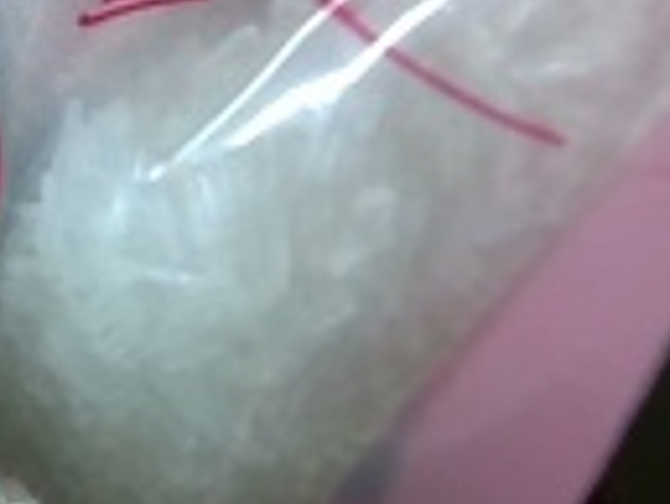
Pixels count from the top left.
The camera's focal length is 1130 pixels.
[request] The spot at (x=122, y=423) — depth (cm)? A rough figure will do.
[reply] 7
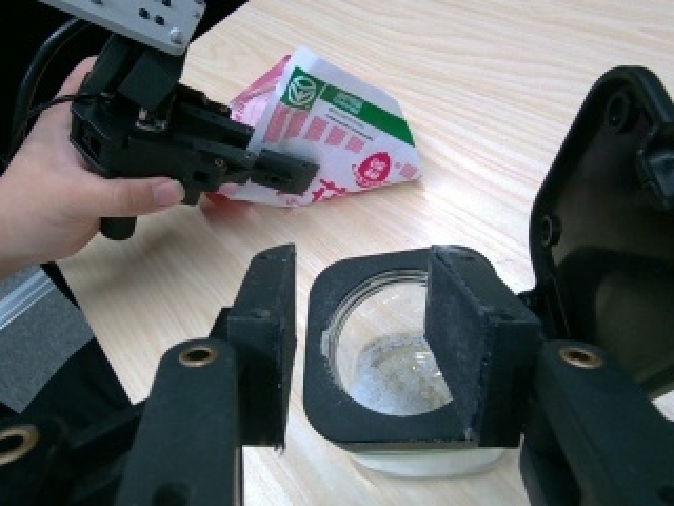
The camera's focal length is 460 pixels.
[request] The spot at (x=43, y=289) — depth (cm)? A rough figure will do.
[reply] 127
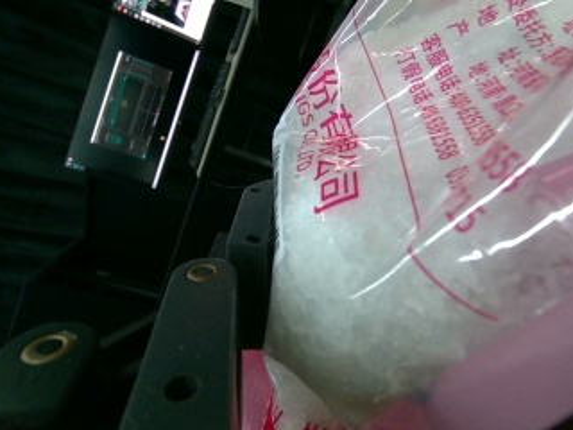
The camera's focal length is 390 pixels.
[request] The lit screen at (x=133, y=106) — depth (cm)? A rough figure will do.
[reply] 160
